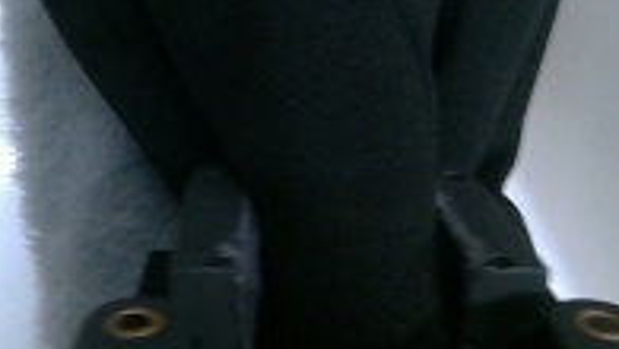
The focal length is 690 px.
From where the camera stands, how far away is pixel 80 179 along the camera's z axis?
0.20 m

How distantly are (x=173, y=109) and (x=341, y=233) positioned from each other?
0.131 feet

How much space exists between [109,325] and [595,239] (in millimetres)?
195

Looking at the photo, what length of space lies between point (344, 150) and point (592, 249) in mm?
170

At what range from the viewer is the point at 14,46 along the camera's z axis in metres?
0.20

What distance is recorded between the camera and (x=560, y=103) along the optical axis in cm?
23.3

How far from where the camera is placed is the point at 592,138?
0.23 m

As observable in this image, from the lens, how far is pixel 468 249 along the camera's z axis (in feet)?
0.27

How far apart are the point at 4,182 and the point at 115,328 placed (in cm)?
14.3

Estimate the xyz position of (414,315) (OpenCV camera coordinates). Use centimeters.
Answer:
(1.3, 1.7, 8.5)

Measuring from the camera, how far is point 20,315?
0.19 m

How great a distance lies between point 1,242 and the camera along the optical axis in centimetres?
19.3

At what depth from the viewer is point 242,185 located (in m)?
0.10

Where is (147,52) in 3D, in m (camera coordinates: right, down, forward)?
(-0.026, -0.020, 0.110)

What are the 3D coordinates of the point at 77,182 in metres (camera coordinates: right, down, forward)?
(-0.069, 0.002, 0.200)

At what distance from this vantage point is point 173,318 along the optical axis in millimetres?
73

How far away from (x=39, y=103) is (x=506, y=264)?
0.16m
